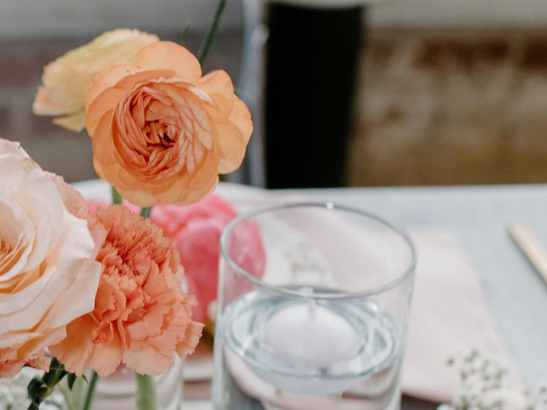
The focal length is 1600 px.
how far away is the blush pink napkin at (434, 300) from the camera in this shot

99.1 cm.

